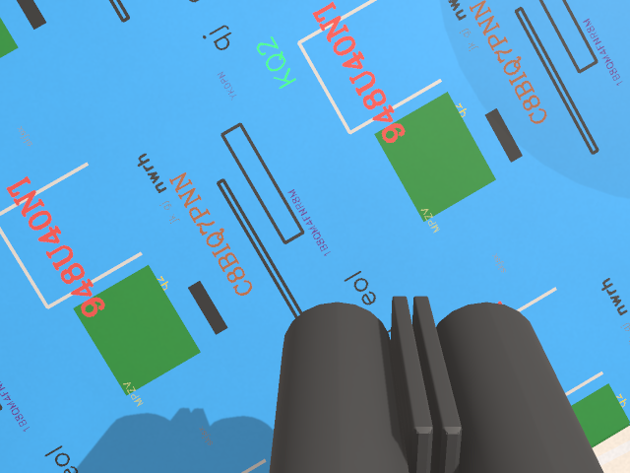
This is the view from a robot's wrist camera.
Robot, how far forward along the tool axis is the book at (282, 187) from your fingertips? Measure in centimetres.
4.9 centimeters
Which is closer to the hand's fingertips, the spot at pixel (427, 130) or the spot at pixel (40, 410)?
The spot at pixel (427, 130)
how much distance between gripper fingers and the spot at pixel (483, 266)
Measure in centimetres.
5.1 centimeters
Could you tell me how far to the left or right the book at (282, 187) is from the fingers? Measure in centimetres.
Left by 1.9 centimeters
